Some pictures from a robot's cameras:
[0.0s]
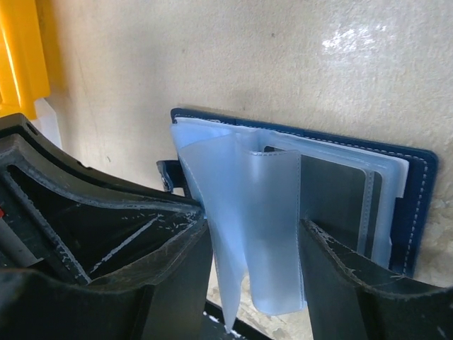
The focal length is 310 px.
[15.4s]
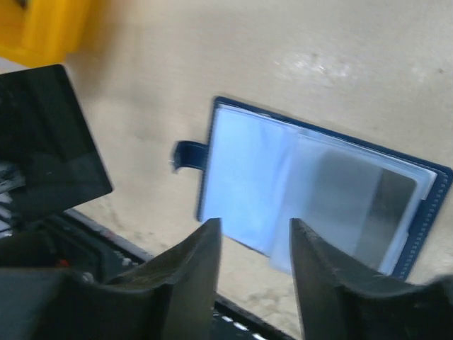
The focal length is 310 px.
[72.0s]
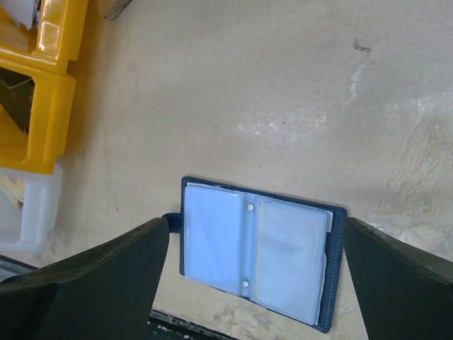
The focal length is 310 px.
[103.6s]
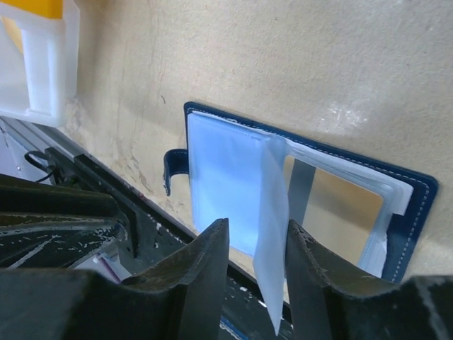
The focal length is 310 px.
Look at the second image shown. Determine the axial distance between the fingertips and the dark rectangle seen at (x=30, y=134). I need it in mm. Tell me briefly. Looks like 51 mm.
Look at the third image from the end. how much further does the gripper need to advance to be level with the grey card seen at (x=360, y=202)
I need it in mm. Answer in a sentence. That'd be 29 mm.
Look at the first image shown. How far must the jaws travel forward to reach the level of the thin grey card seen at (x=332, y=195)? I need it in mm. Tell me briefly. Roughly 5 mm.
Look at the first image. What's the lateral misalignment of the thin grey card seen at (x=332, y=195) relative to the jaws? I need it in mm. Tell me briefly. Around 35 mm to the right.
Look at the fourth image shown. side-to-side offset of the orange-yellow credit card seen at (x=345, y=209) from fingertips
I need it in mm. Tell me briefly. Looks like 46 mm to the right.
